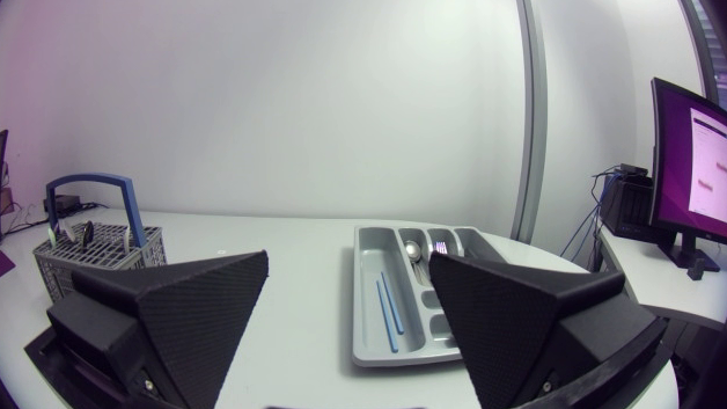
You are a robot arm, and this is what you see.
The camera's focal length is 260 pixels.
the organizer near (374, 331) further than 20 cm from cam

Yes.

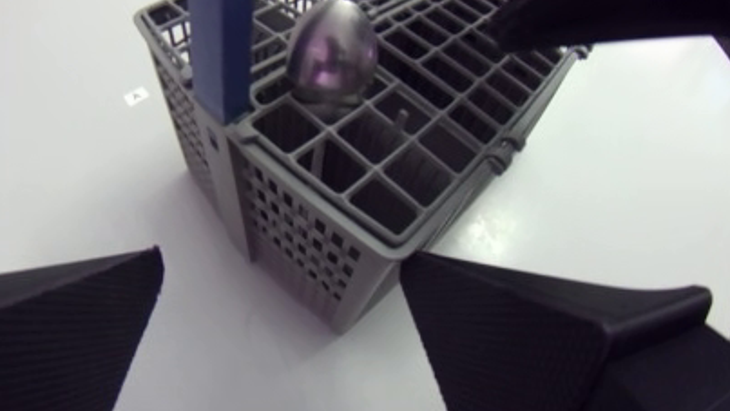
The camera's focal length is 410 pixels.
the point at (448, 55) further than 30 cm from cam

No.

